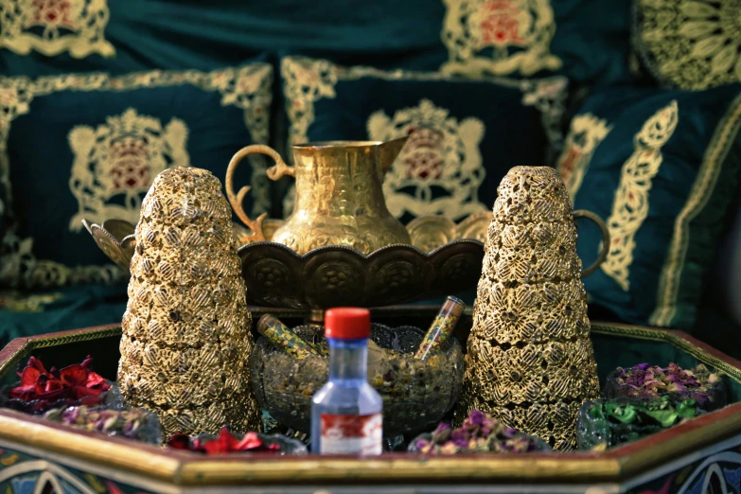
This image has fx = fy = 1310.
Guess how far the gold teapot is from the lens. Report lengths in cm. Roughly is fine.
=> About 128 cm from the camera.
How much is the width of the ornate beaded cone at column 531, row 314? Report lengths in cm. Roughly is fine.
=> Close to 10 cm.
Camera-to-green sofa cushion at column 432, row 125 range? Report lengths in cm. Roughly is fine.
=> I'd say 205 cm.
